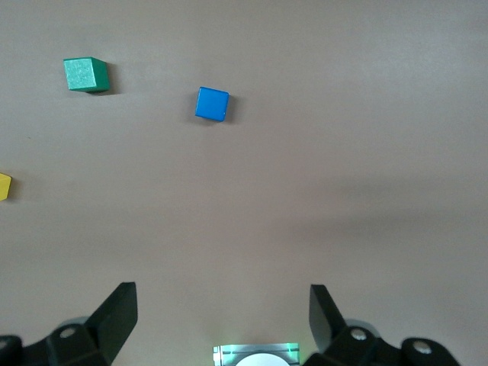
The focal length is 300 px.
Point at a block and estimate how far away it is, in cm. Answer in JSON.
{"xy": [87, 75], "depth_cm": 48.7}
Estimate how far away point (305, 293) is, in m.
0.64
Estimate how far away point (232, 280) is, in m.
0.63
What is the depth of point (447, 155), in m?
0.57
